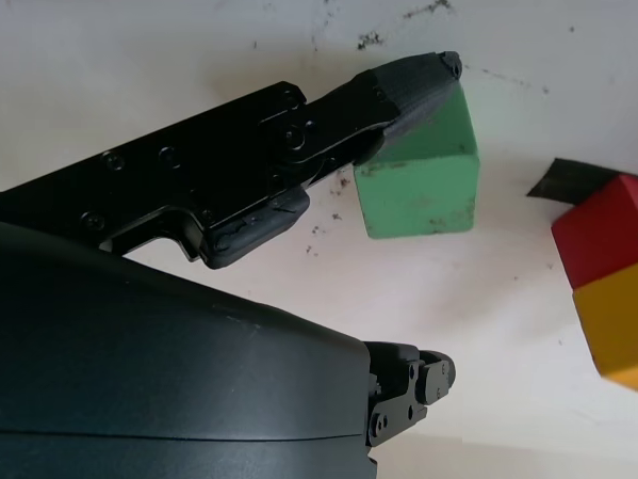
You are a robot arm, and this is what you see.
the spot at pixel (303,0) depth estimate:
6.0 inches.
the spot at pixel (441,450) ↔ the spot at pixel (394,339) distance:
18.6 inches.
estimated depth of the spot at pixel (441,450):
29.1 inches.
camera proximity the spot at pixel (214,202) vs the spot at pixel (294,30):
The spot at pixel (214,202).
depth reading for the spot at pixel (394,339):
15.5 inches.
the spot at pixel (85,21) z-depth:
6.6 inches.
